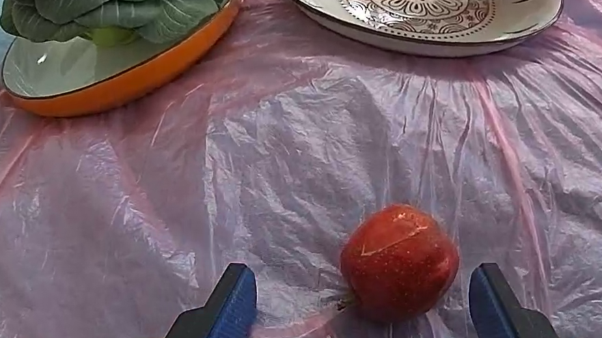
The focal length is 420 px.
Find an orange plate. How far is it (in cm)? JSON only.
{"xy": [138, 64], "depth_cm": 17.8}
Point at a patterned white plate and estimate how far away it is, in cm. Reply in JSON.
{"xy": [438, 24], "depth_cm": 23.2}
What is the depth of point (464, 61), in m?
0.20
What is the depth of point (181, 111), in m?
0.18
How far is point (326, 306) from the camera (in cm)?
12.6
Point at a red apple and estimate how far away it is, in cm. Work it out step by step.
Location: (400, 261)
Endpoints: (374, 213), (424, 312)
Apparent size = sqrt((424 - 374)^2 + (312 - 213)^2) = 111 px
Actual size: about 3.3 cm
Distance = focal length * actual size / apparent size = 420 * 3.3 / 111 = 12.5 cm
